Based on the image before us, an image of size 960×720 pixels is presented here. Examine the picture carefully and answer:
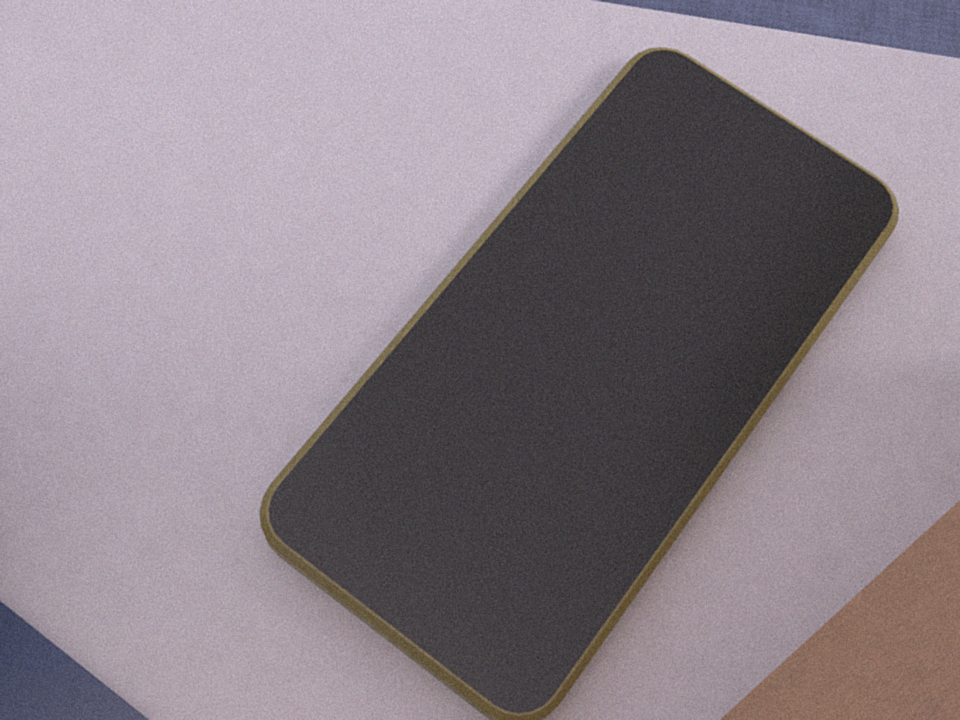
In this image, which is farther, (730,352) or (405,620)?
(730,352)

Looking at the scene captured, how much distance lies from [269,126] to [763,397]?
130 mm

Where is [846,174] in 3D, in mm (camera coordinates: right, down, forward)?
(84, -43, 306)

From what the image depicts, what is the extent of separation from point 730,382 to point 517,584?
64mm

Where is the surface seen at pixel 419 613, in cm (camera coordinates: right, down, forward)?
(-1.2, 5.0, 26.4)

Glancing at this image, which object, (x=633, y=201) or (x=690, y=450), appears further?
(x=633, y=201)

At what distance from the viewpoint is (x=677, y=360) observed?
0.287 metres

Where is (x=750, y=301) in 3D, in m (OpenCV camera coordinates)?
(0.060, -0.013, 0.293)

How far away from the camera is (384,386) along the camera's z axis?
281 millimetres

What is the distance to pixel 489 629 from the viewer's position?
26.4 centimetres

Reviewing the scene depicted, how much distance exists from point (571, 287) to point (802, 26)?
1269mm

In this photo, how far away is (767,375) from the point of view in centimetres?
28.7

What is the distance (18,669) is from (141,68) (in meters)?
0.141

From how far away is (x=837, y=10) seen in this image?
4.840 feet

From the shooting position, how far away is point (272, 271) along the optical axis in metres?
0.299

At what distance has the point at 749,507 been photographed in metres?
0.284

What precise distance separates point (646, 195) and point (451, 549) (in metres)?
0.093

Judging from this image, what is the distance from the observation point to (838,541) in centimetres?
28.3

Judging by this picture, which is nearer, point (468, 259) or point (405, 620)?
point (405, 620)

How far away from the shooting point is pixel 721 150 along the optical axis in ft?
1.006

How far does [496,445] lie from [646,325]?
0.043 meters
